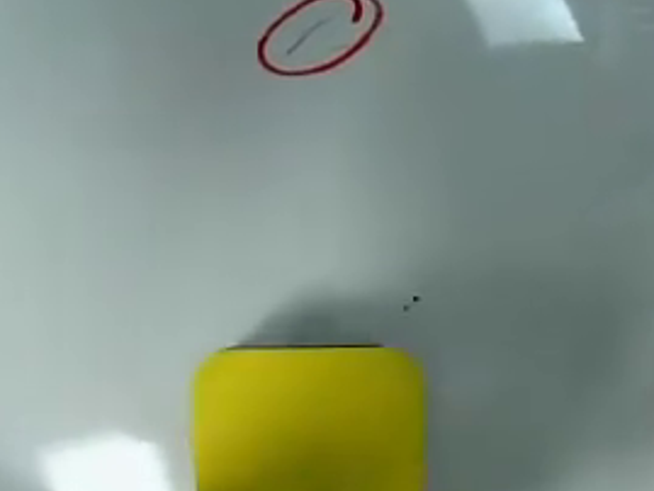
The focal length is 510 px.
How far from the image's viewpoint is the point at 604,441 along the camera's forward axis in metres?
0.14

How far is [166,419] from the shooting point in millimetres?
134

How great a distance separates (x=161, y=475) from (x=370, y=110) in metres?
0.12

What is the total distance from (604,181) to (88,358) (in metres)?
0.17

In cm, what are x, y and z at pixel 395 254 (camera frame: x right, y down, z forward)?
(1.9, 0.2, 14.5)

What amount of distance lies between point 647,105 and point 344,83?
4.44 inches

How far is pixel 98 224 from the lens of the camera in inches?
5.64

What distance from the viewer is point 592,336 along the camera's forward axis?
142 millimetres

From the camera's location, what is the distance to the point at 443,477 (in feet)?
0.44

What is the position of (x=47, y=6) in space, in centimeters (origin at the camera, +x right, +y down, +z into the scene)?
(-10.3, -9.5, 15.8)

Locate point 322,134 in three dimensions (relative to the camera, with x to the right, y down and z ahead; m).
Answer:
(-0.001, -0.033, 0.150)

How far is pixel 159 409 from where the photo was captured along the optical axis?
13.4 centimetres

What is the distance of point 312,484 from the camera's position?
0.10m

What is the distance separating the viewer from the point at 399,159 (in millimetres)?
150

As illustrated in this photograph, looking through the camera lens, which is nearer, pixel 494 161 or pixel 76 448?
pixel 76 448

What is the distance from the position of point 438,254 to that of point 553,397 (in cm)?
5.6

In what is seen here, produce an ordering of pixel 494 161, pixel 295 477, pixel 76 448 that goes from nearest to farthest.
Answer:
pixel 295 477, pixel 76 448, pixel 494 161

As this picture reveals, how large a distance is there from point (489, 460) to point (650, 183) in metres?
0.11

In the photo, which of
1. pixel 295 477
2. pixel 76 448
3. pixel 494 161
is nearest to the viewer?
pixel 295 477

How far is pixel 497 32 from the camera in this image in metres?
0.16

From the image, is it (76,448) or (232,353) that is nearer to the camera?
(232,353)

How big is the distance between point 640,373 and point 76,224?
0.605ft
